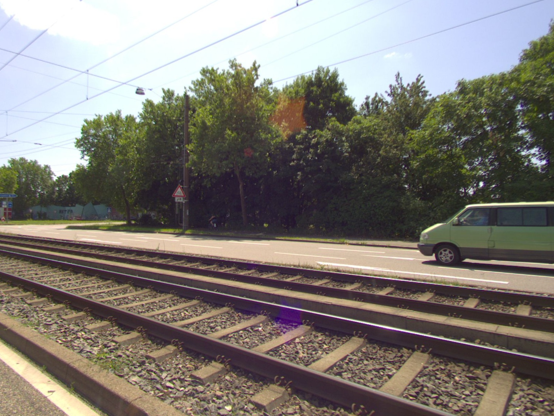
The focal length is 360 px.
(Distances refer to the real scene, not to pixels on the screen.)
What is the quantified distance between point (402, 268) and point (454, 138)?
509 inches

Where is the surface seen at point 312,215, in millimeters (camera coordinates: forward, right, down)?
(28731, 2766, 579)

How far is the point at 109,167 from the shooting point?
44.5 meters

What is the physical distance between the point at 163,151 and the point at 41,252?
2693 cm

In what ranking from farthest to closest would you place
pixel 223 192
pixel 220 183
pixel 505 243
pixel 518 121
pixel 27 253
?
pixel 220 183
pixel 223 192
pixel 518 121
pixel 27 253
pixel 505 243

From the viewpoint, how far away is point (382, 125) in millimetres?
26306

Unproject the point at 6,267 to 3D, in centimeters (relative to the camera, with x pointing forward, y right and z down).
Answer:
(921, -729, 156)

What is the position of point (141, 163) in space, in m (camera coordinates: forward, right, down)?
(38.73, -14.97, -4.74)

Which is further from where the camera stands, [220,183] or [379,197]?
[220,183]

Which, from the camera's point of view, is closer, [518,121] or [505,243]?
[505,243]

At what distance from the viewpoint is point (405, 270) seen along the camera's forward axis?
10.2 m

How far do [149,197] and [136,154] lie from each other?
5.70 meters

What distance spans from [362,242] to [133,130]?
37267 mm

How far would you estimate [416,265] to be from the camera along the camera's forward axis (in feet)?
36.6

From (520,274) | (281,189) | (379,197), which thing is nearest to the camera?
(520,274)

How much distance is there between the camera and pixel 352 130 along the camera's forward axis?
84.8 ft

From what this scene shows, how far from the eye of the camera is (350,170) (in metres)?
24.8

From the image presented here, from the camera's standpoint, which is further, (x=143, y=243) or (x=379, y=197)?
(x=379, y=197)

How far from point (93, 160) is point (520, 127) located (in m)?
46.7

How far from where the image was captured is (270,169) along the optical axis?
30363mm

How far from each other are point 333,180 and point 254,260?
15290 mm

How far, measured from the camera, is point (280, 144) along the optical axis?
2820 cm

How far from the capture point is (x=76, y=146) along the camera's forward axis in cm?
4584
